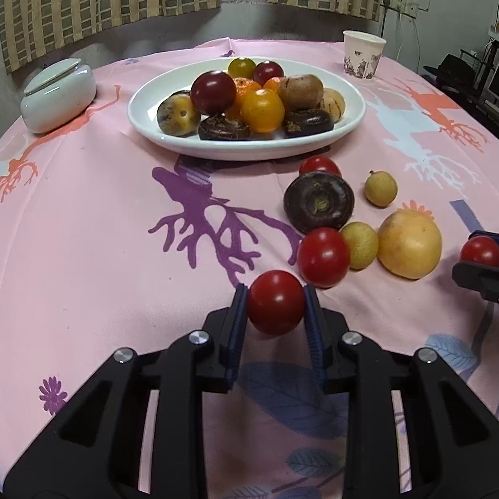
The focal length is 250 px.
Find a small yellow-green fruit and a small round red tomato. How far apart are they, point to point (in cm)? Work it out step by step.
Small yellow-green fruit: pixel (360, 245), depth ≈ 13.8 cm
Small round red tomato: pixel (275, 308), depth ≈ 10.2 cm
Difference across the image ≈ 5.4 cm
Depth difference = 13.8 - 10.2 = 3.6 cm
Distance = √(difference across the image² + depth difference²) = √(5.4² + 3.6²) = 6.5 cm
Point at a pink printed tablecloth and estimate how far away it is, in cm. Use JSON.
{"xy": [81, 227], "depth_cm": 15.0}
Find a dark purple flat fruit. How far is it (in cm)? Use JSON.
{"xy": [318, 201], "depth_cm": 14.9}
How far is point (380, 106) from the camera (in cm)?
29.7
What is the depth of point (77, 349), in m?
0.100
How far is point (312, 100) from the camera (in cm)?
19.6
